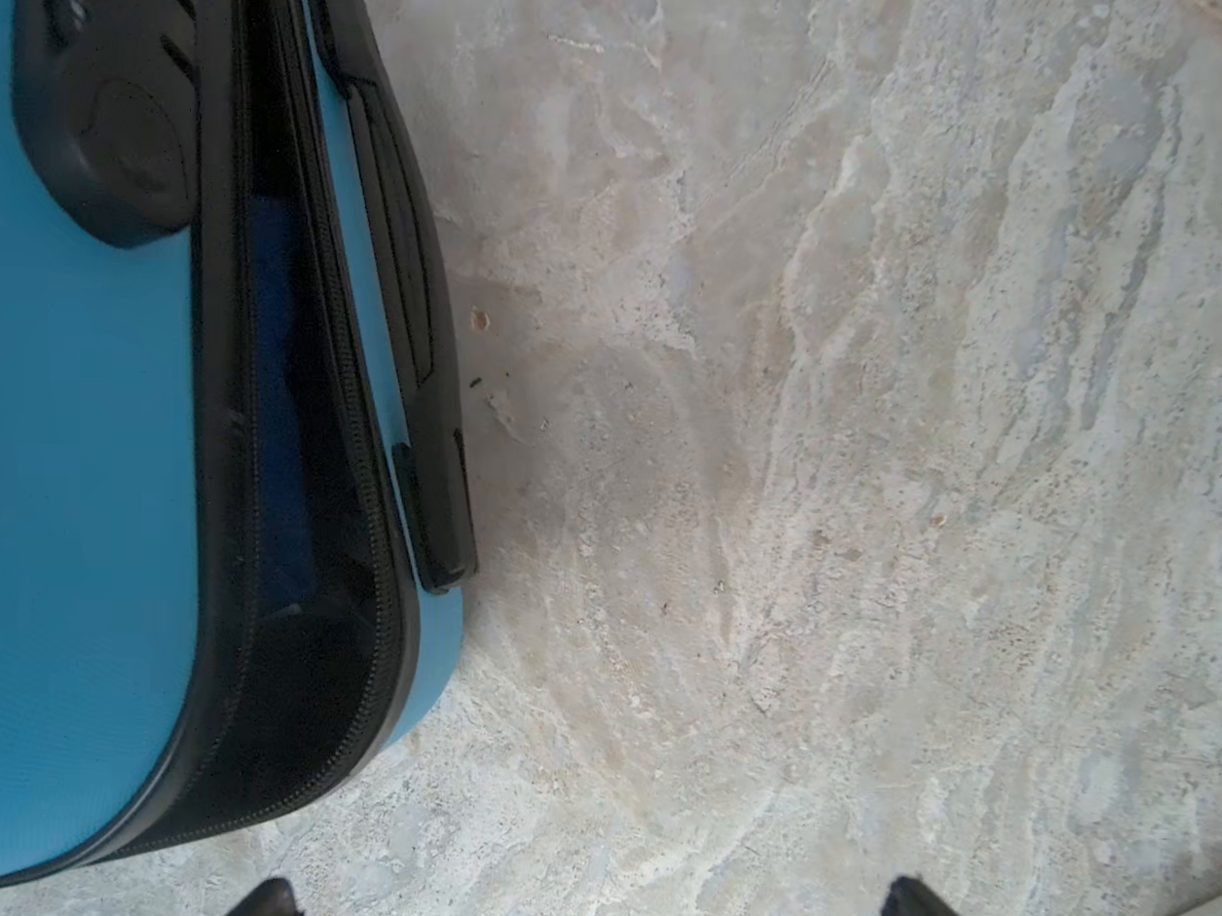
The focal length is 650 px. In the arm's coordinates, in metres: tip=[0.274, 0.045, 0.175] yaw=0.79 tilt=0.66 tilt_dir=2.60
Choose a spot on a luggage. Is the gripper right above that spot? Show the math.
Luggage: pixel (74, 532)
Spot straight below the gripper: (646, 756)
Gap right in the picture ≈ -0.085 m
Gap up in the picture ≈ 0.054 m
Picture right, in the arm's axes = (cos(yaw), sin(yaw)) = (cos(0.79), sin(0.79)) = (0.704, 0.710)
Picture up, in the arm's axes = (-sin(yaw), cos(yaw)) = (-0.710, 0.704)
Move = gap right · picture right + gap up · picture up = -0.085 · (0.704, 0.710) + 0.054 · (-0.710, 0.704) = (-0.098, -0.022) m
Goal = tip + move = (0.274, 0.045) + (-0.098, -0.022) = (0.176, 0.023) m
Distance to move = √((-0.098)² + (-0.022)²) = 0.100 m
Lined up (within 0.02 m)? 0.100 ≥ 0.02, so no
